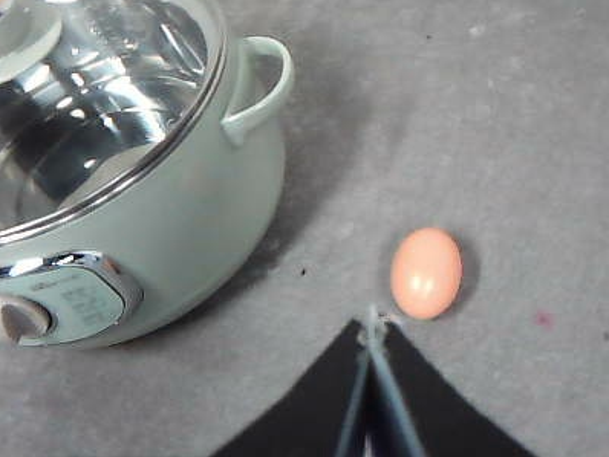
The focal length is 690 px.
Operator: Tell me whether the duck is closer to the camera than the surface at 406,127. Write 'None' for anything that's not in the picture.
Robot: None
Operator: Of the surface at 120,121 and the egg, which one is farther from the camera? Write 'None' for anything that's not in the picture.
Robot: The surface at 120,121.
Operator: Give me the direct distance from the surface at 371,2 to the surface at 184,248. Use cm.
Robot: Roughly 31.8 centimeters.
